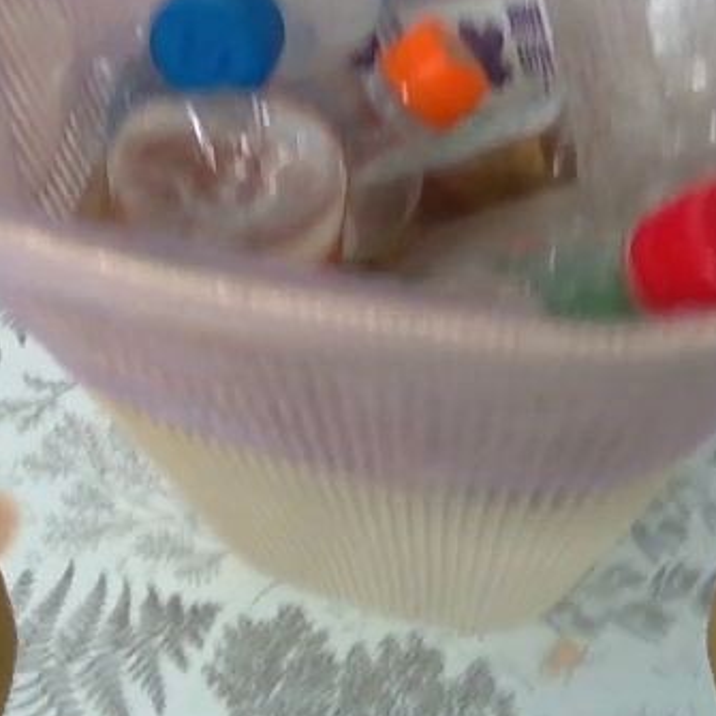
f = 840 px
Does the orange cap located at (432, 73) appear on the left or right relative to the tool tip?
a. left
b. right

b

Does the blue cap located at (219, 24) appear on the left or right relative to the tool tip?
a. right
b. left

b

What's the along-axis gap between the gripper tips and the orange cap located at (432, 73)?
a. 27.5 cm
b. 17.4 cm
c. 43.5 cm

b

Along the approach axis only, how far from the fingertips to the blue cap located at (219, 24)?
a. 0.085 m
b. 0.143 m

b

